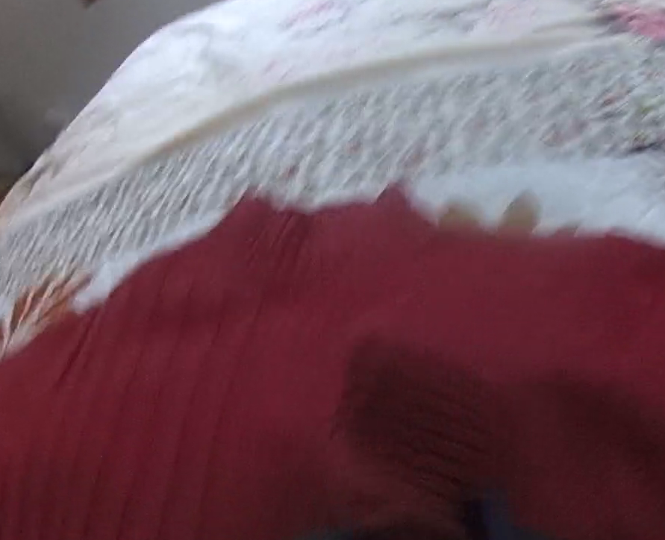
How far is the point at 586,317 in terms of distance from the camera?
165mm

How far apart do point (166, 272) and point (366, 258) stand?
13.8 cm

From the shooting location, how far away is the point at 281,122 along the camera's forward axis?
0.430 metres

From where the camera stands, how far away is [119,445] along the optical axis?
0.667ft

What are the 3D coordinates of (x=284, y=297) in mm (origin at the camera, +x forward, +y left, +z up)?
(235, 24, -13)

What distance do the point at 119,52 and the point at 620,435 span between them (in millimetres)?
2259

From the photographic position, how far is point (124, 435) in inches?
8.15

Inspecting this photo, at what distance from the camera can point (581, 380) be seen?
143 mm

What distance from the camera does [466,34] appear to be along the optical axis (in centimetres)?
47.5

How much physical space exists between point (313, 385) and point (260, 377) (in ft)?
0.091

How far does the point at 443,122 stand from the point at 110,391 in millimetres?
293

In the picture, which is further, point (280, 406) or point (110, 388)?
point (110, 388)

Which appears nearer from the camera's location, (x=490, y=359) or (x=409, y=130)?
(x=490, y=359)

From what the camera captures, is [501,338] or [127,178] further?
[127,178]

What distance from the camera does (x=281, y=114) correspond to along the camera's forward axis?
0.445 m

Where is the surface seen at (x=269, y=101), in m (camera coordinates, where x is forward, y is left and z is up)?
(0.483, 0.074, 0.187)

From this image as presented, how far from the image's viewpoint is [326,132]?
1.269 ft

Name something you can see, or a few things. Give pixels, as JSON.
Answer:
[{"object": "sleeve cuff", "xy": [410, 420]}]
